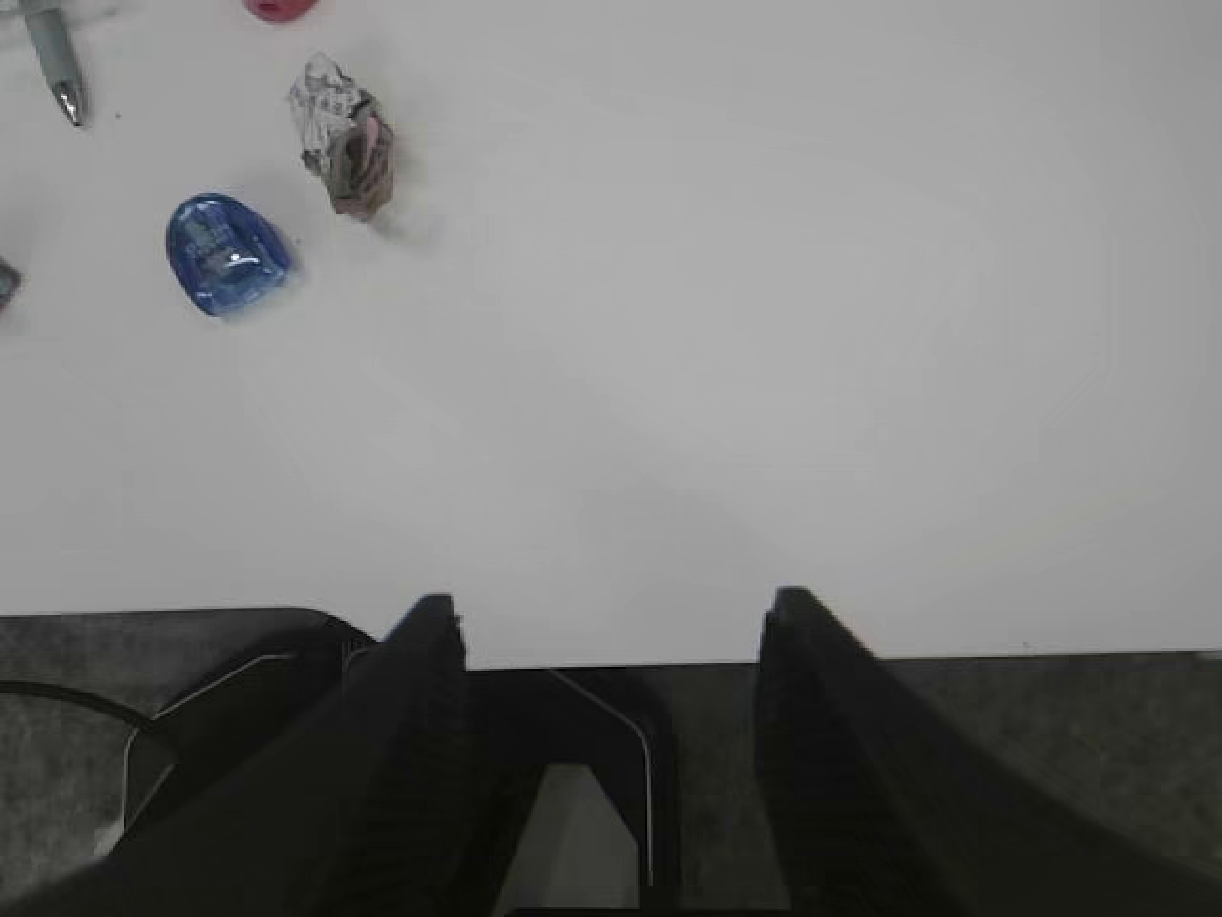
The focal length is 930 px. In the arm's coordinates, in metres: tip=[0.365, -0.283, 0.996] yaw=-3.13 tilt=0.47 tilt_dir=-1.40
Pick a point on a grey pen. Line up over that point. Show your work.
Grey pen: pixel (48, 33)
Going straight down, the gripper lands at: (644, 518)
Error right in the picture: about -0.227 m
Error up in the picture: about 0.185 m
Picture right, in the arm's axes = (cos(yaw), sin(yaw)) = (cos(-3.13), sin(-3.13)) = (-1.000, -0.012)
Picture up, in the arm's axes = (-sin(yaw), cos(yaw)) = (0.012, -1.000)
Move = error right * picture right + error up * picture up = -0.227 * (-1.000, -0.012) + 0.185 * (0.012, -1.000) = (0.229, -0.182) m
New position = tip + move = (0.365, -0.283) + (0.229, -0.182) = (0.594, -0.465) m
Distance to move = sqrt(0.229^2 + (-0.182)^2) = 0.293 m
Lined up before the move (within 0.02 m)? 0.293 >= 0.02, so no
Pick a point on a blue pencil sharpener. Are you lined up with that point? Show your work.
Blue pencil sharpener: pixel (226, 256)
Going straight down, the gripper lands at: (644, 518)
Error right in the picture: about -0.149 m
Error up in the picture: about 0.095 m
Picture right, in the arm's axes = (cos(yaw), sin(yaw)) = (cos(-3.13), sin(-3.13)) = (-1.000, -0.012)
Picture up, in the arm's axes = (-sin(yaw), cos(yaw)) = (0.012, -1.000)
Move = error right * picture right + error up * picture up = -0.149 * (-1.000, -0.012) + 0.095 * (0.012, -1.000) = (0.150, -0.093) m
New position = tip + move = (0.365, -0.283) + (0.150, -0.093) = (0.515, -0.376) m
Distance to move = sqrt(0.150^2 + (-0.093)^2) = 0.176 m
Lined up (within 0.02 m)? 0.176 >= 0.02, so no
